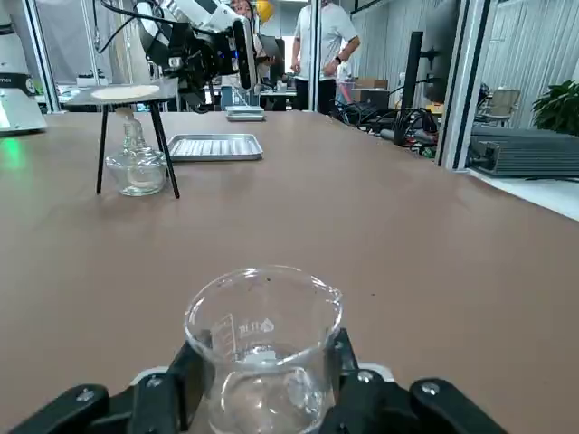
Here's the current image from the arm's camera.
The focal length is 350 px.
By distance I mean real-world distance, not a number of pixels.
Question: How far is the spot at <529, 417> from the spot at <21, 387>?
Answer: Approximately 10.2 inches

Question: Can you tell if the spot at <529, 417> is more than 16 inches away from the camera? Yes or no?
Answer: No

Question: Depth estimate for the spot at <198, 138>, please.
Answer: Approximately 34.8 inches

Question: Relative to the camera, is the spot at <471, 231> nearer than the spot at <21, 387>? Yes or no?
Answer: No

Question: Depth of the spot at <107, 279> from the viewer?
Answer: Approximately 11.0 inches

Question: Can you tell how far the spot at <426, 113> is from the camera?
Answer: Approximately 38.4 inches

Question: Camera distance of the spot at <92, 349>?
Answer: Approximately 8.2 inches

